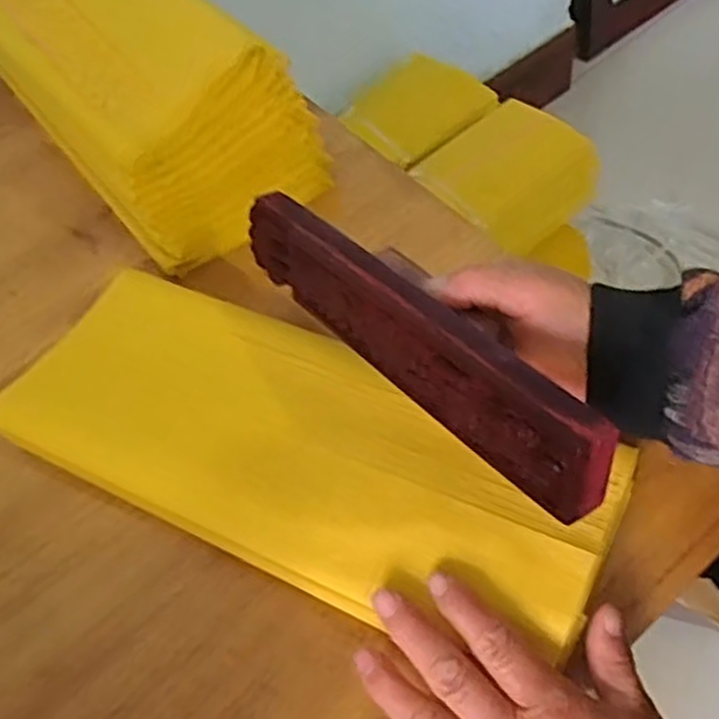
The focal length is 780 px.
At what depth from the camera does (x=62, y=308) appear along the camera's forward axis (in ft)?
1.73

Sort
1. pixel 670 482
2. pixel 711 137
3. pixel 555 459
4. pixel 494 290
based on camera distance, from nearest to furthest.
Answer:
pixel 555 459, pixel 494 290, pixel 670 482, pixel 711 137

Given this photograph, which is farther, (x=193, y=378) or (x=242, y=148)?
(x=242, y=148)

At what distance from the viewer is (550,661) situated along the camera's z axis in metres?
0.33

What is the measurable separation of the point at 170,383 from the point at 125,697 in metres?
0.15

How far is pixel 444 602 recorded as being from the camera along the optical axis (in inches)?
13.47

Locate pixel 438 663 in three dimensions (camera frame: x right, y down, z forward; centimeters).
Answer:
(3.4, 12.9, 33.0)

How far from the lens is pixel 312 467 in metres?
0.39

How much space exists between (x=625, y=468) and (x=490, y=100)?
0.66m

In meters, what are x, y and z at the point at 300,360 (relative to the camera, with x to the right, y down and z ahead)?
(-0.031, 0.000, 0.433)

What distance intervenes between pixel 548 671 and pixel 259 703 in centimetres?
13.5

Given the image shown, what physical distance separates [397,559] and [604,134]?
112.4 cm

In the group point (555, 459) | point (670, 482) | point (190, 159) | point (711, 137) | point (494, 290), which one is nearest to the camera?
point (555, 459)

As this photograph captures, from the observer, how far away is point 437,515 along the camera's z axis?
37.0 cm

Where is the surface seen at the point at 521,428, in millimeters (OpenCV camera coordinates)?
(64, 27, 302)

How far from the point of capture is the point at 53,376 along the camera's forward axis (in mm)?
439

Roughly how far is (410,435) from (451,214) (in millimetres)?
182

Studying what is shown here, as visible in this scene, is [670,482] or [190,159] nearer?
[670,482]

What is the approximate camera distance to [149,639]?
39.4 cm

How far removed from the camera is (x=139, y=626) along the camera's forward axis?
39.9 cm

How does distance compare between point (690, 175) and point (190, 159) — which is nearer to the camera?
point (190, 159)

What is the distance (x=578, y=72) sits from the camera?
1.29m

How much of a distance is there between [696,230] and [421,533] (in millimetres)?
851
